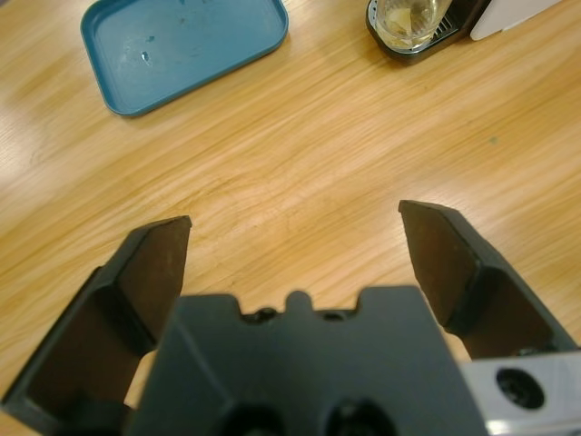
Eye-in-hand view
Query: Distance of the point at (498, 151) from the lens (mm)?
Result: 289 millimeters
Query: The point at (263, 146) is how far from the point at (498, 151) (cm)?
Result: 25.7 centimeters
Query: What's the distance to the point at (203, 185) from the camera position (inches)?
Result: 12.4 inches
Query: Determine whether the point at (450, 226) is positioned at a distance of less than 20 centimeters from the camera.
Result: Yes
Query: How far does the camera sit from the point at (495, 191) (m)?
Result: 0.286 meters
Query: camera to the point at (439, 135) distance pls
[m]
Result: 0.295 meters
